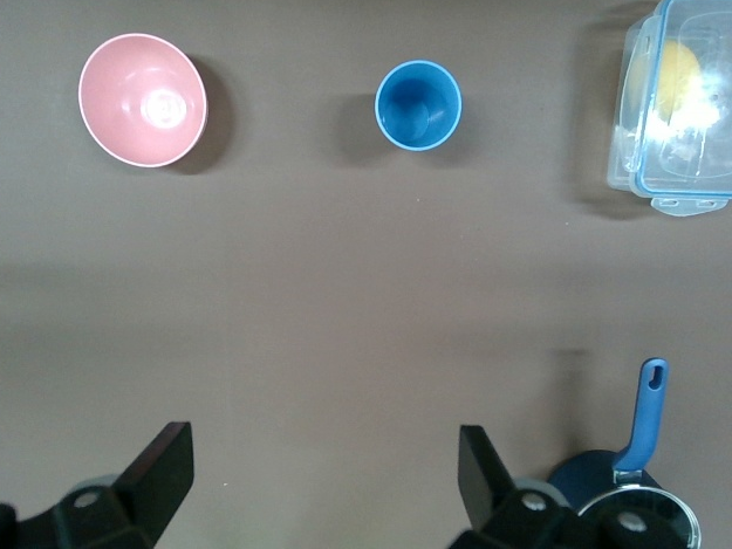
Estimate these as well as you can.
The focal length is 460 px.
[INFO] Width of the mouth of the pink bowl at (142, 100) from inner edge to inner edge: 0.12 m
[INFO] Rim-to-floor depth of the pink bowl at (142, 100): 0.04 m
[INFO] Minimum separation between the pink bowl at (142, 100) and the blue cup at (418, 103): 0.19 m
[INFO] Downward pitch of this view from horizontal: 77 degrees
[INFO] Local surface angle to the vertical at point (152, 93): 80 degrees
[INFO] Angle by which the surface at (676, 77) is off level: 9 degrees
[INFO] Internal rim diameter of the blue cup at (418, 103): 0.08 m
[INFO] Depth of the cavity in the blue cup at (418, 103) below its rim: 0.10 m
